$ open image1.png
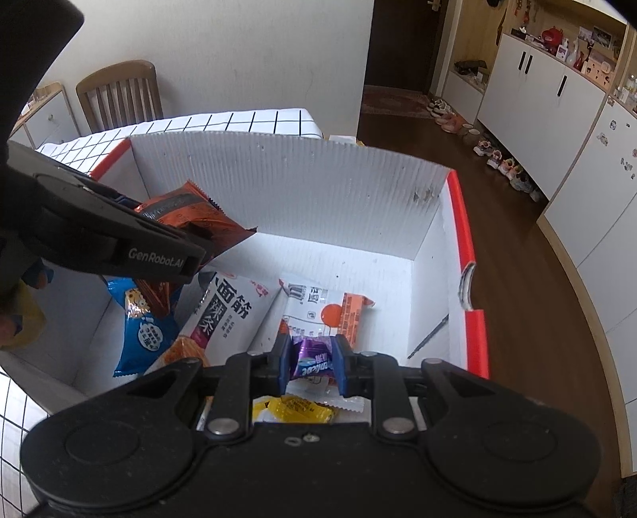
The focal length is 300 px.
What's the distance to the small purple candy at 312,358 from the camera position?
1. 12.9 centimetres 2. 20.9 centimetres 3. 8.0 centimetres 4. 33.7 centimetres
1

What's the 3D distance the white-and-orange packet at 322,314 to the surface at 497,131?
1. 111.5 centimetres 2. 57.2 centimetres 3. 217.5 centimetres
3

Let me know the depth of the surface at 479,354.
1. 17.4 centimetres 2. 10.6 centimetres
2

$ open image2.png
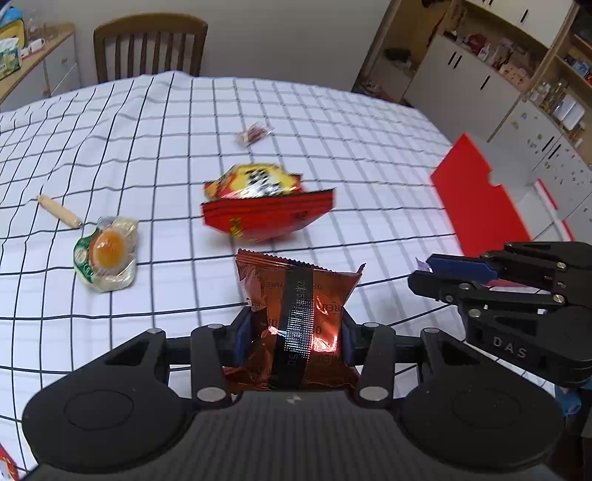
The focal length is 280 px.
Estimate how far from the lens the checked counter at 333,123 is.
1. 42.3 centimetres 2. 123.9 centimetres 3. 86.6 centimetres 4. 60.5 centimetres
1

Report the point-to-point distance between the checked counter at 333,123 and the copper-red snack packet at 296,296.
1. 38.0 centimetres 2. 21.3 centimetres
1

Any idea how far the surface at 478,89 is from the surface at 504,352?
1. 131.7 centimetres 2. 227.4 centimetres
2

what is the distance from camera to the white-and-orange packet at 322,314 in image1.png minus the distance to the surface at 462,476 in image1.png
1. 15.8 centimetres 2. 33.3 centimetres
1

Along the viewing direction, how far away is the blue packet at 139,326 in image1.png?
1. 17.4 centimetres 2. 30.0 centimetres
1

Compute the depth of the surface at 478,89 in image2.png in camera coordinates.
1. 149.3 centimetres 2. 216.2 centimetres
1

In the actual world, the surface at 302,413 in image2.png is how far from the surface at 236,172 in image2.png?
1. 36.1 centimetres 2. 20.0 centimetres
2

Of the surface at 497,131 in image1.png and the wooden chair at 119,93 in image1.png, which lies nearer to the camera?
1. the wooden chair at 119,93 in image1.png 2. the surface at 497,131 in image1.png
1

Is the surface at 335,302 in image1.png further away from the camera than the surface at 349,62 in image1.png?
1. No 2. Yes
1

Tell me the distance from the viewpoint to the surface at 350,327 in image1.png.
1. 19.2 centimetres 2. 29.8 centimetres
1

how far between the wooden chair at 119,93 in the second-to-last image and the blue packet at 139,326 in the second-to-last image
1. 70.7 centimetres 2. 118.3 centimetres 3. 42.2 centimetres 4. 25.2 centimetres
2

